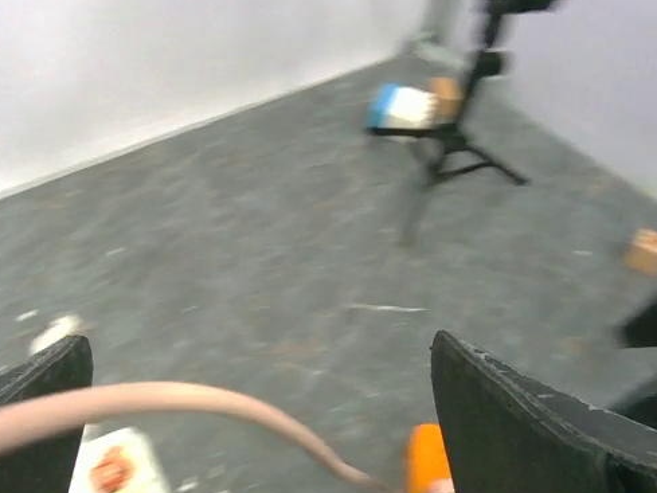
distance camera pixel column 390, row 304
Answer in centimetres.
Depth: 53.3 centimetres.
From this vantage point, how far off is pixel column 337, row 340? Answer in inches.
About 19.6 inches.
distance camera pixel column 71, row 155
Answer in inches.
Roughly 23.6 inches.
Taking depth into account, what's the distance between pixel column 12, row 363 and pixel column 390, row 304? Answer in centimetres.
I'd say 32.3 centimetres.
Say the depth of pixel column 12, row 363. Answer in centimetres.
43.1 centimetres or so.
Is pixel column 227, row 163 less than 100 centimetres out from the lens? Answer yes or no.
yes
